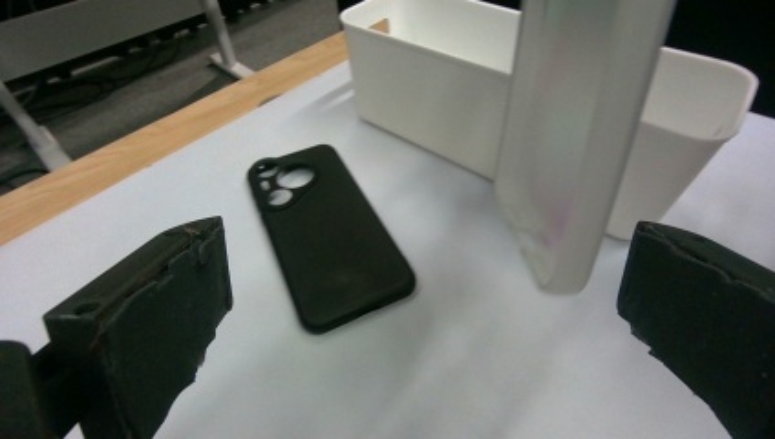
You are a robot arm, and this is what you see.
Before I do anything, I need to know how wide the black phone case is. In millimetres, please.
About 75 millimeters across.

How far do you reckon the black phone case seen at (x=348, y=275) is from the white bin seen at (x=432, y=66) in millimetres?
I get 158 millimeters.

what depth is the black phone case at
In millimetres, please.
Around 255 millimeters.

